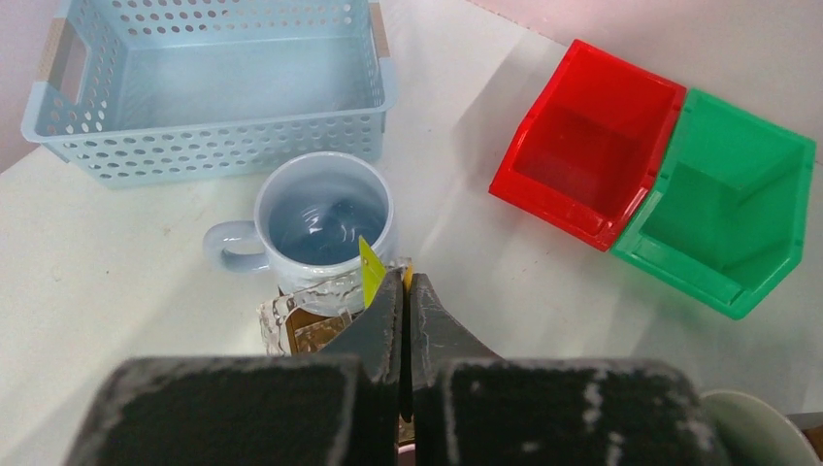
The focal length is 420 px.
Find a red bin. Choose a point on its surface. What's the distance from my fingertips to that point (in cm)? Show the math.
Where the fingertips would meet: pixel (409, 287), depth ≈ 14.9 cm
Red bin: pixel (578, 169), depth ≈ 44.5 cm
Forward = object depth − fingertip depth = 44.5 − 14.9 = 29.6 cm
Right of the fingertips ≈ 17.7 cm
Down from the fingertips ≈ -8.8 cm
Total distance = √(forward² + right² + down²) = √(29.6² + 17.7² + (-8.8)²) = 35.6 cm
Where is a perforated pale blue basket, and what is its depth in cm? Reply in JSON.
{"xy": [232, 84], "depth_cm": 46.4}
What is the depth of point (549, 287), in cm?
38.5
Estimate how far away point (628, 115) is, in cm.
44.4
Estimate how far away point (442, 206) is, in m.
0.416
